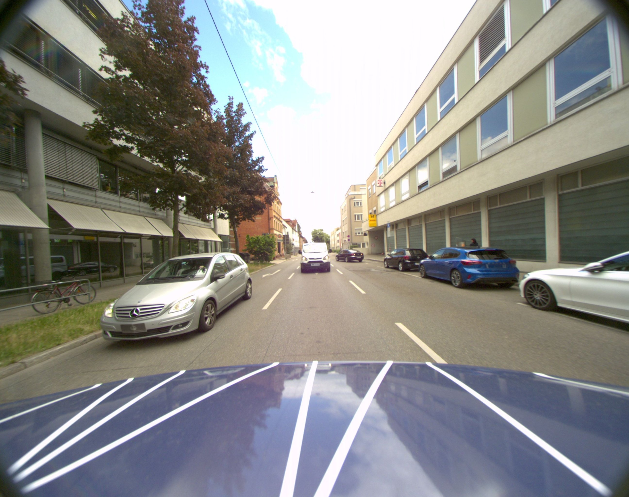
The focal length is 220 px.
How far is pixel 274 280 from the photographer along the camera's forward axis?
491 inches

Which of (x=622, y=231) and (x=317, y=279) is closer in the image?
(x=622, y=231)

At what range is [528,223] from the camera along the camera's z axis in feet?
32.0

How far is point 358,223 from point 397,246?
709 inches

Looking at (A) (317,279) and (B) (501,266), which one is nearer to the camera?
(B) (501,266)

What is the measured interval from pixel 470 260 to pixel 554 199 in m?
4.93

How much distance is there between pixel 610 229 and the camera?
7.05 metres

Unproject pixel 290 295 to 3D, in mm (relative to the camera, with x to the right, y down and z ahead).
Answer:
(-908, 1622, 8052)

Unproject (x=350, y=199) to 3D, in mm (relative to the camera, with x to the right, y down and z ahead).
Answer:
(6675, -9900, 42602)

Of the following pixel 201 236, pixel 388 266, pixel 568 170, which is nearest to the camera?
pixel 568 170

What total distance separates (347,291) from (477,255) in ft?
14.7

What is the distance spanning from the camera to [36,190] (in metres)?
8.06

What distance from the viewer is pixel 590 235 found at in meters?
7.62

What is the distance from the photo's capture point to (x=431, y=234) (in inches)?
709

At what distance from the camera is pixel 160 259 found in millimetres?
15662

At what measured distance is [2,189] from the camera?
7.67 m

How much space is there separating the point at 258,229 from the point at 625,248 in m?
35.5

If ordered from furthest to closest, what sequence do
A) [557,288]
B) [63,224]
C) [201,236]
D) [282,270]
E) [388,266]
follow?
1. [201,236]
2. [282,270]
3. [388,266]
4. [63,224]
5. [557,288]

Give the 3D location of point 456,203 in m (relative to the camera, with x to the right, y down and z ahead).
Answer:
(8.53, -2.85, 13.35)

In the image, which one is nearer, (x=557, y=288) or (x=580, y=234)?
(x=557, y=288)

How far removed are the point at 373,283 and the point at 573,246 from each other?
24.0 feet

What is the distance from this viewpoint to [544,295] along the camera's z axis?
4.80 m

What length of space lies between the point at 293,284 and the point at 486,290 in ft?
25.4
